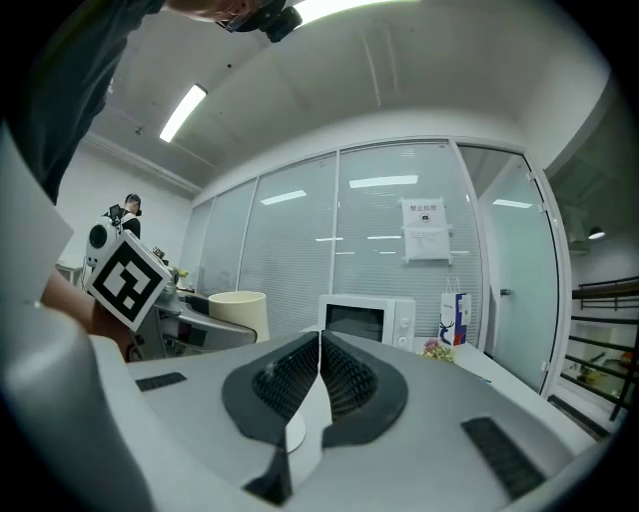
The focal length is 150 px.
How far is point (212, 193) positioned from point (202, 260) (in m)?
1.304

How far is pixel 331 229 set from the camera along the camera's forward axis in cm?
121.2

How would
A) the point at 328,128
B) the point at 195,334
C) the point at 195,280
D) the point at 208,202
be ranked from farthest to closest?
the point at 208,202 → the point at 195,280 → the point at 328,128 → the point at 195,334

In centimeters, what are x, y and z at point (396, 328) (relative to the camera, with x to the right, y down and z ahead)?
(29.4, 26.7, 51.4)

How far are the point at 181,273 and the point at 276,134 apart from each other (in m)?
2.429

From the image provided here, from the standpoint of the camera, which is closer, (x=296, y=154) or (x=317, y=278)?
(x=317, y=278)

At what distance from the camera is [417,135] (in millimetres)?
1016

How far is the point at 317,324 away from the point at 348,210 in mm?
936

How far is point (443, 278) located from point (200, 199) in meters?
4.032

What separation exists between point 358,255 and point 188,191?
400.3cm

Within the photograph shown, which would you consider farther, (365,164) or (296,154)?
(296,154)

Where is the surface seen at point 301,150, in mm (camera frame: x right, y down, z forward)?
(-228, -1295, 1581)

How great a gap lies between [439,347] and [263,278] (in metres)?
1.421

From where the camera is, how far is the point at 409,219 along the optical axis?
0.970 m

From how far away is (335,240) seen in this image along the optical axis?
1183 millimetres

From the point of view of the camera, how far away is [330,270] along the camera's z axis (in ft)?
3.756

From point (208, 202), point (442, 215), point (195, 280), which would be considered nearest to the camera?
point (442, 215)

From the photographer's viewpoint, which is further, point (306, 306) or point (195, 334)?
point (306, 306)

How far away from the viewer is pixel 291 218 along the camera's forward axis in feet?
4.645

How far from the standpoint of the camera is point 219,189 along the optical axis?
2.265m

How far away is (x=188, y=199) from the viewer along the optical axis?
106.89 inches

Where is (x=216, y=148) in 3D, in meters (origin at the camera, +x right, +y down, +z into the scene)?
(-2.085, -2.213, 2.285)

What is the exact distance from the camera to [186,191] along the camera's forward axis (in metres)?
2.632
